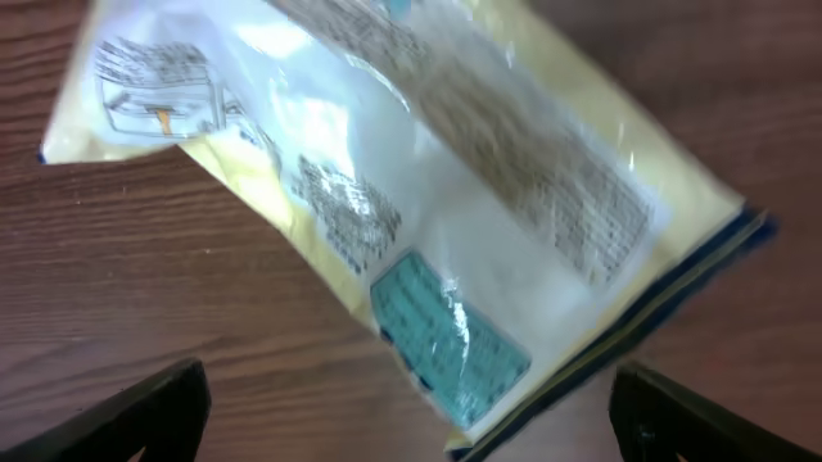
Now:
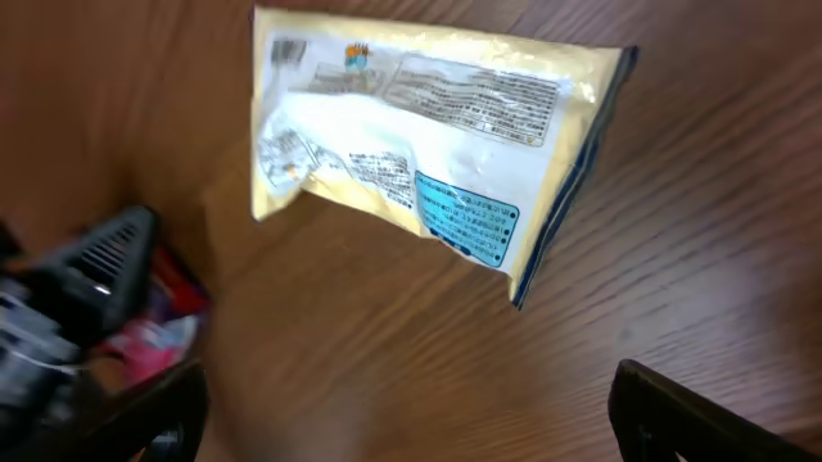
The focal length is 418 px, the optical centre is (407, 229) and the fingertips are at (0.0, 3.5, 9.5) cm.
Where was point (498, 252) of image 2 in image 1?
[477, 412]
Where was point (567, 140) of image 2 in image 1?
[628, 296]
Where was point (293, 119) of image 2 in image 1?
[214, 36]
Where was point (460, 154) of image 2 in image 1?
[496, 259]
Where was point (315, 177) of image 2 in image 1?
[204, 140]
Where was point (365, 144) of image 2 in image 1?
[341, 149]
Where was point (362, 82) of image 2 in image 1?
[390, 49]
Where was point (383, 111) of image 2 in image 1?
[414, 128]
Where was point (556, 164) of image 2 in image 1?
[600, 323]
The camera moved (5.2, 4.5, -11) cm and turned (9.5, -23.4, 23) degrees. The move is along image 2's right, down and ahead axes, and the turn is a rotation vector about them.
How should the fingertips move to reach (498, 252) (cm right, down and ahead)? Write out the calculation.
In image 1: (477, 412)
Lens distortion: small
Without the rotation = (477, 412) rotated by (-9.5, 23.4, -23) degrees = (806, 457)
Disparity in x = 806 − 498 = 308 px
Pixels from centre = 806 − 407 = 399 px
Depth = (focal length × move right − pixels from centre × move ahead) ÷ disparity = (418 × 5.2 − 399 × (-11)) ÷ 308 = (2173.6 − (-4389)) ÷ 308 = 6562.6 ÷ 308 = 21.3 cm
Right of the camera = (x − centre x) × depth ÷ focal length = (498 − 407) × 21.3 ÷ 418 = 4.6 cm
Down from the camera = (y − centre y) × depth ÷ focal length = (252 − 229) × 21.3 ÷ 418 = 1.2 cm
Offset = (right, down, depth) − fingertips = (4.6, 1.2, 21.3) − (0.0, 3.5, 9.5) = (4.6, -2.3, 11.8) cm
If I closed now, would that point be between the fingertips? no
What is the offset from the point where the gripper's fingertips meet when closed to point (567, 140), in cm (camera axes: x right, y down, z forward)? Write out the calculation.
In image 1: (628, 296)
Lens distortion: small
Without the rotation = (628, 296) rotated by (-9.5, 23.4, -23) degrees = (969, 232)
Disparity in x = 969 − 567 = 402 px
Pixels from centre = 969 − 407 = 562 px
Depth = (focal length × move right − pixels from centre × move ahead) ÷ disparity = (418 × 5.2 − 562 × (-11)) ÷ 402 = (2173.6 − (-6182)) ÷ 402 = 8355.6 ÷ 402 = 20.8 cm
Right of the camera = (x − centre x) × depth ÷ focal length = (567 − 407) × 20.8 ÷ 418 = 8.0 cm
Down from the camera = (y − centre y) × depth ÷ focal length = (140 − 229) × 20.8 ÷ 418 = -4.4 cm
Offset = (right, down, depth) − fingertips = (8.0, -4.4, 20.8) − (0.0, 3.5, 9.5) = (8.0, -7.9, 11.3) cm
If I closed now, would that point be between the fingertips? no
